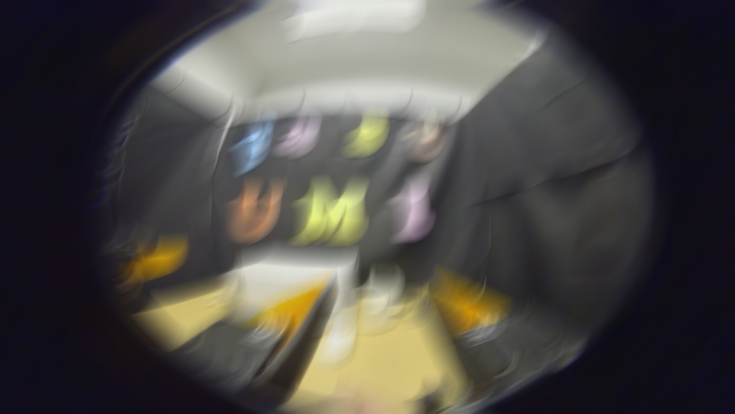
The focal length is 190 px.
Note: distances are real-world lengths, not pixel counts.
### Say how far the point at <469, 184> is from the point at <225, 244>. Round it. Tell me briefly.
~163 cm

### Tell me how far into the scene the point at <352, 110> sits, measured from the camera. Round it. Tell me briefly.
It's 119 cm away.

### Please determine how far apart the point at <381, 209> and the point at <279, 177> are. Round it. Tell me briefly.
roughly 68 cm

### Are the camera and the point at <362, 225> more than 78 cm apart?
Yes

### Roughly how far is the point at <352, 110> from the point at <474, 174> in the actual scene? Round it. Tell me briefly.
Roughly 100 cm in a straight line.

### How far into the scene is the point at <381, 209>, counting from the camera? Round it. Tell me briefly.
Its depth is about 107 cm.

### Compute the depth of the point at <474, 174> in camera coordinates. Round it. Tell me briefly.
104 cm, roughly.

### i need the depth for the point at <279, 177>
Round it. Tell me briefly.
That's 104 cm.

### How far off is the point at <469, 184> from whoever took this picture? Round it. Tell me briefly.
105 cm, roughly.

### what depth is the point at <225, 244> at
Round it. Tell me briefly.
89 cm.

